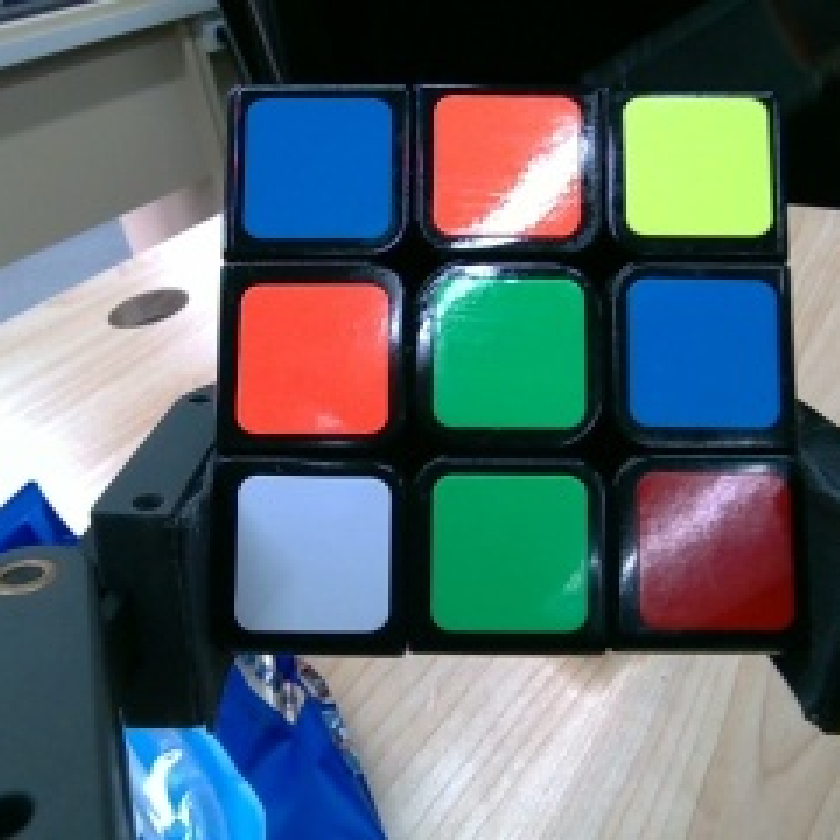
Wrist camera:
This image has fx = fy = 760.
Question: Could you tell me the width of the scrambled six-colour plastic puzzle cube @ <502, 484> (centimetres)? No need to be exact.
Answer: 6 cm, roughly.

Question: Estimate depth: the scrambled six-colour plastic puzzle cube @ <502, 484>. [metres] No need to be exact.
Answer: 0.08 m, roughly.

